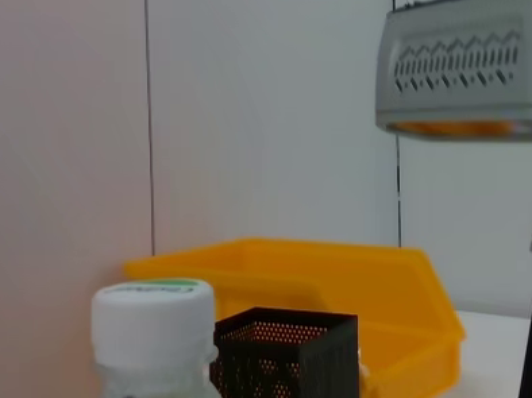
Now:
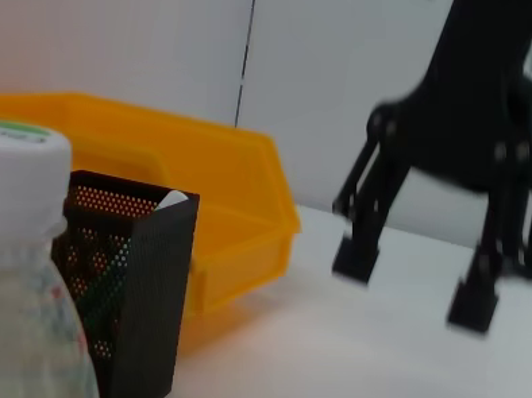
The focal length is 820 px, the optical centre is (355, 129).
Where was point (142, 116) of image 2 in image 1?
[306, 250]
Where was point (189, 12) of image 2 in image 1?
[338, 146]
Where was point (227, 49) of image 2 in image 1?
[378, 173]
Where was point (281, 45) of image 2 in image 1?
[428, 160]
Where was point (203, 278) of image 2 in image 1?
[375, 394]
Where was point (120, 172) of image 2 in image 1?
[289, 304]
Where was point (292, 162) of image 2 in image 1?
[458, 271]
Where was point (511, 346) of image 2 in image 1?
out of view
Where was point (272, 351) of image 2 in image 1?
out of view
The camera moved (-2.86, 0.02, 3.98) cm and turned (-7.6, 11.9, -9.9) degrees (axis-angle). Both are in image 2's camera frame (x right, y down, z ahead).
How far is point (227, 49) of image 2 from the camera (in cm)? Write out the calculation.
Same point in image 1: (378, 173)
Lens distortion: small
With the camera's turn undone = (378, 173) rotated by (7.6, -11.9, 9.9) degrees = (208, 52)
Disparity in x = 208 - 227 = -19 px
Pixels from centre = 208 - 355 = -147 px
Depth = (focal length * move right - pixels from centre * move ahead) / disparity = (820 * (-2.86) - (-147) * 3.98) / (-19) = (-2345.2 - (-585.06)) / (-19) = -1760.14 / (-19) = 92.6 cm
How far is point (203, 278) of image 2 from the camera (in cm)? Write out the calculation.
Same point in image 1: (375, 394)
Lens distortion: small
With the camera's turn undone = (375, 394) rotated by (7.6, -11.9, 9.9) degrees = (169, 268)
Disparity in x = 169 - 203 = -34 px
Pixels from centre = 169 - 355 = -186 px
Depth = (focal length * move right - pixels from centre * move ahead) / disparity = (820 * (-2.86) - (-186) * 3.98) / (-34) = (-2345.2 - (-740.28)) / (-34) = -1604.92 / (-34) = 47.2 cm
